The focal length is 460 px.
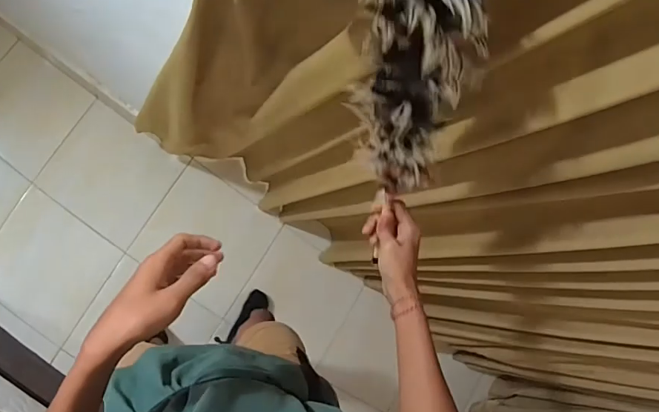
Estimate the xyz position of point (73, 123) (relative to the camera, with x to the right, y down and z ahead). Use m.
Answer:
(-0.859, -0.277, 1.349)

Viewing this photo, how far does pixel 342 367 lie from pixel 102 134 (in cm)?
114.5

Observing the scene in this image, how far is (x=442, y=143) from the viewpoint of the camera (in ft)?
2.16

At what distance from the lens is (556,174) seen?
1.920ft

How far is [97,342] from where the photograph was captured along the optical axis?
36.0cm

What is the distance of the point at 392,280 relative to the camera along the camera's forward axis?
600mm

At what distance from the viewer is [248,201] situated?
157.1 centimetres

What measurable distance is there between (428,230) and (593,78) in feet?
1.75

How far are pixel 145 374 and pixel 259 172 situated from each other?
3.251 ft

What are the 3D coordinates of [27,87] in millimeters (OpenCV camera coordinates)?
(-1037, -409, 1292)

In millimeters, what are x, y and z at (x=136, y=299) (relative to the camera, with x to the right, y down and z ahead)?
(-174, 89, 386)

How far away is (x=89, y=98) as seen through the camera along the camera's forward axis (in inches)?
53.88

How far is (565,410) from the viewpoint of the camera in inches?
58.65

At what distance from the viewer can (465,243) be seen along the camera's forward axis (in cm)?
90.3

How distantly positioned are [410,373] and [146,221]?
113.1 centimetres

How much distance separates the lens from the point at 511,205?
740 millimetres
